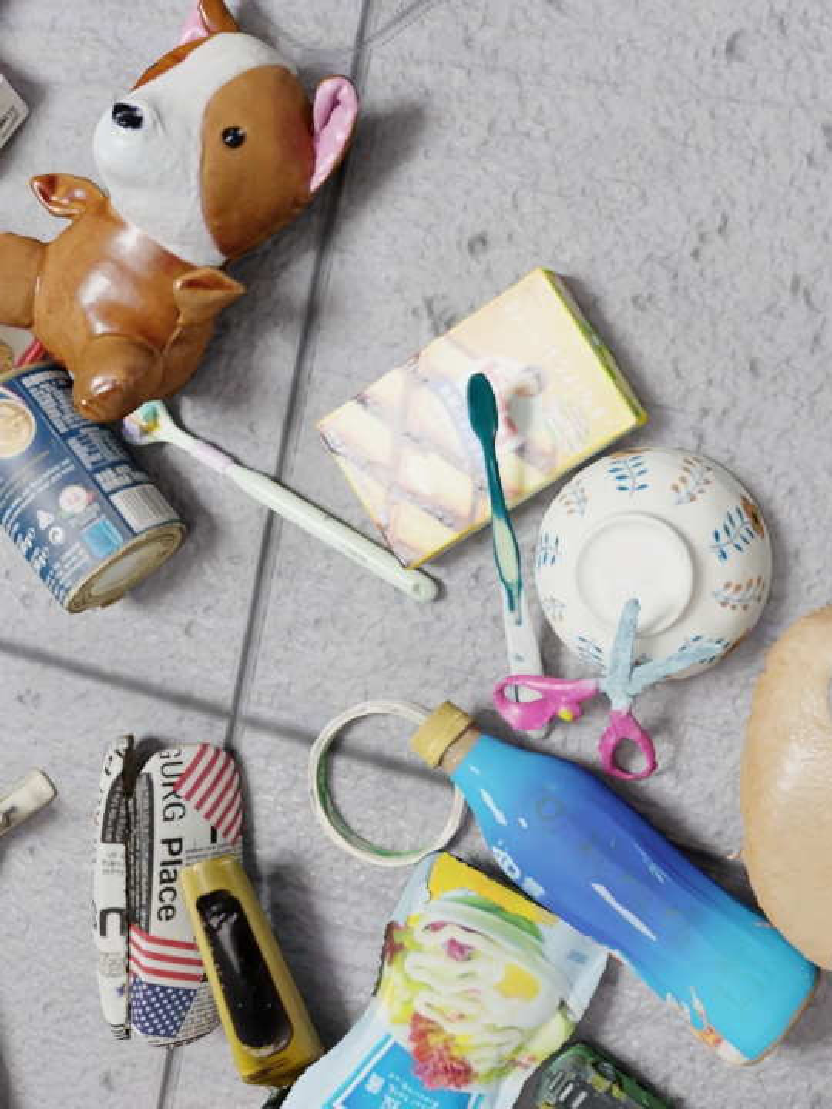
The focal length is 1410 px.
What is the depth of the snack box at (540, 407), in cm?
68.5
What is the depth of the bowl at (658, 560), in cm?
65.5
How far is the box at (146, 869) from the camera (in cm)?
74.9
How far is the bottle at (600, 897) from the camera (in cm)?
67.3
